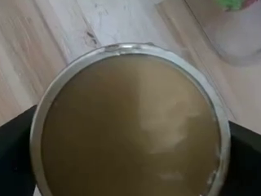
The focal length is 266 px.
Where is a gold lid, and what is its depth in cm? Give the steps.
Location: (130, 130)
Edge pixels: (30, 131), (229, 131)
Size in pixels = 229 - 30 = 199 px
Actual size ~ 5.9 cm
Distance = focal length * actual size / size in pixels = 266 * 5.9 / 199 = 7.9 cm
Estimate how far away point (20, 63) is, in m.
0.19
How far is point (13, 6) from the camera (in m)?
0.19
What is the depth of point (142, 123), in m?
0.08
